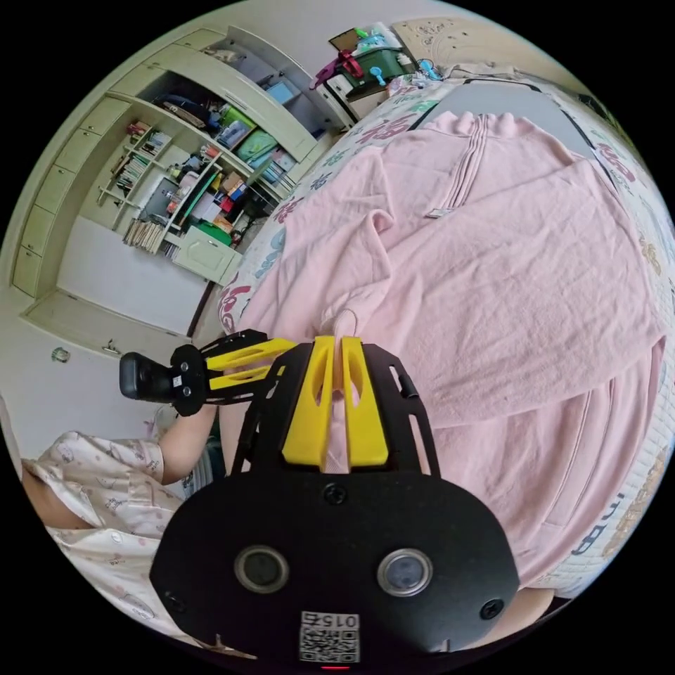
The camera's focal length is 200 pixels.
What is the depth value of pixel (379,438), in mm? 65 millimeters
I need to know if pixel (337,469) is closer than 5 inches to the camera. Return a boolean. false
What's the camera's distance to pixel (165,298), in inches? 85.5 inches
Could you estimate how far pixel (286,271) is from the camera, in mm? 381 millimeters
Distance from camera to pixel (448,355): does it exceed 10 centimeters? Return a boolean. true
